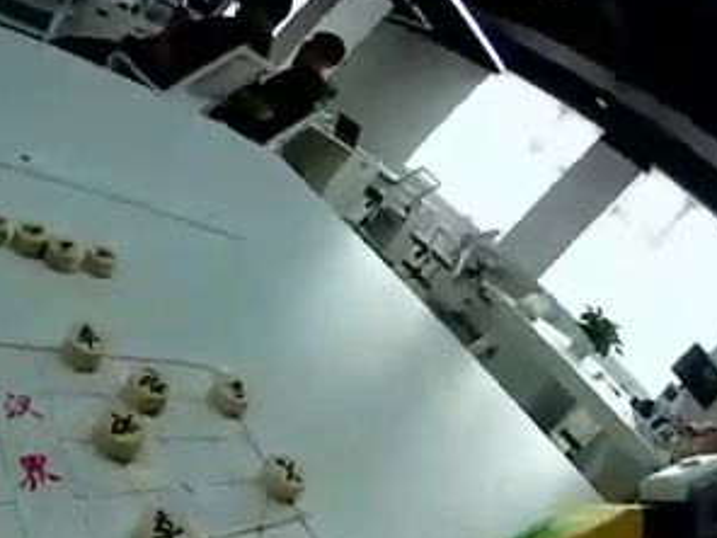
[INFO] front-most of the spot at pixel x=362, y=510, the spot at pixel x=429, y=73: spot at pixel x=362, y=510
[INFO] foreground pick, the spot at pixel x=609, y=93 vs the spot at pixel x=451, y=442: spot at pixel x=451, y=442
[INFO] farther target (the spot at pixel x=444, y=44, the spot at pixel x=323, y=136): spot at pixel x=444, y=44
